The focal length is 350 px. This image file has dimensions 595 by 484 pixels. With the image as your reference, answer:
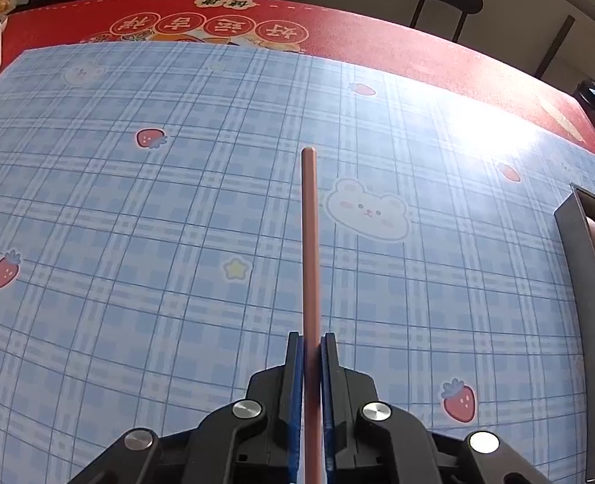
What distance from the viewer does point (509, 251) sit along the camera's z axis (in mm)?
260

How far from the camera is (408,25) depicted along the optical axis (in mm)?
1077

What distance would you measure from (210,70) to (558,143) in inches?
18.68

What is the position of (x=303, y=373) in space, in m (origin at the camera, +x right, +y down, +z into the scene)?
(0.002, 0.040, 0.102)

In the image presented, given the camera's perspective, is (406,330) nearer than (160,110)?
Yes

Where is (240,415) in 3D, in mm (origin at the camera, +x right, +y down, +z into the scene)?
(-14, 41, 75)

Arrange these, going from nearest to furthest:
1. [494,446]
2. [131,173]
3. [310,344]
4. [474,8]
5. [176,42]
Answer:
[494,446] < [310,344] < [131,173] < [176,42] < [474,8]

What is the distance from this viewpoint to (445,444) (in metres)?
0.07

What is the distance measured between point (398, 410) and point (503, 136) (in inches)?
15.68

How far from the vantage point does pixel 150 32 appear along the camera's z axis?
0.39 meters

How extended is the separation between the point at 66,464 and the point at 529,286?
1.154 feet

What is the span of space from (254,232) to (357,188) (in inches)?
3.57

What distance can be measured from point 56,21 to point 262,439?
682 millimetres

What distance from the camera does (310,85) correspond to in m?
0.34

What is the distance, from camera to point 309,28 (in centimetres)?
43.3

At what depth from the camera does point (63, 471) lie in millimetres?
132

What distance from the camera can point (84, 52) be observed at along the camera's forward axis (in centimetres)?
34.7

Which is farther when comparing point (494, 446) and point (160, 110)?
point (160, 110)

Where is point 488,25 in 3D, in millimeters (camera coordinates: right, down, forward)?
(721, -837, 1010)

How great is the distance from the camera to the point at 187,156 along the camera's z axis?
0.867 ft

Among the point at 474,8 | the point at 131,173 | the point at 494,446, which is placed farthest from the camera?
the point at 474,8

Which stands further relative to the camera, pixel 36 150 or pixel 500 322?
pixel 36 150

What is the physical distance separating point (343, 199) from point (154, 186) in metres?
0.14
